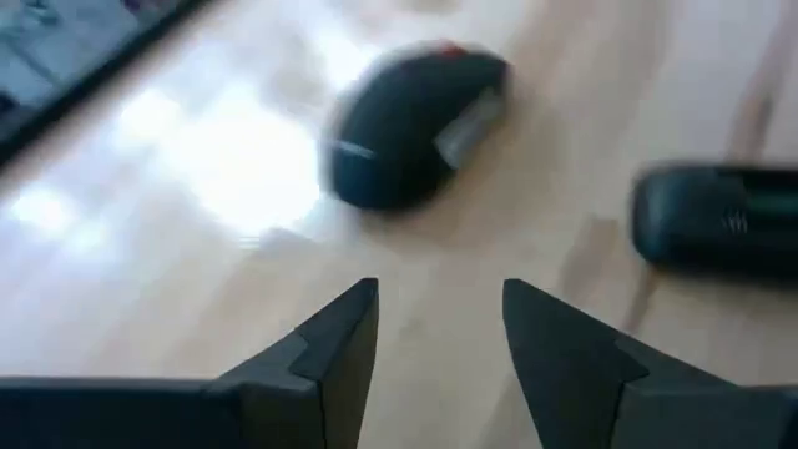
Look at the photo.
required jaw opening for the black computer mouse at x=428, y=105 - 58 millimetres
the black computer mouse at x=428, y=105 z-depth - 170 millimetres
